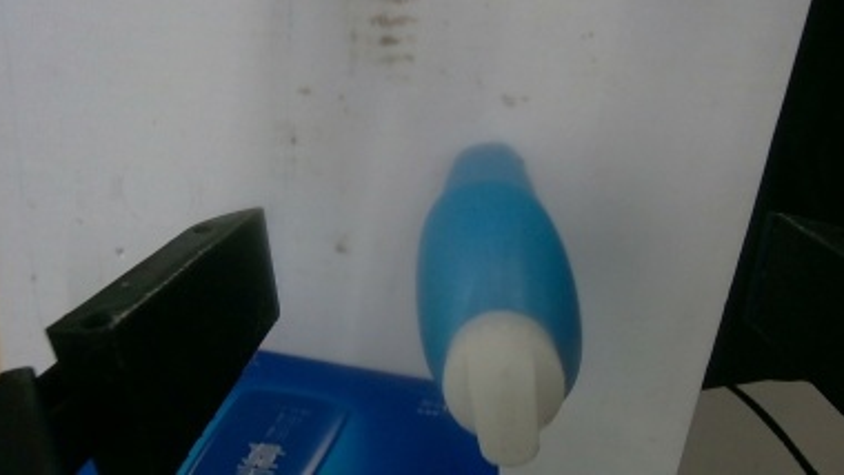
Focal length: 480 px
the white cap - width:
32 mm.
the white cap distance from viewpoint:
127 mm.
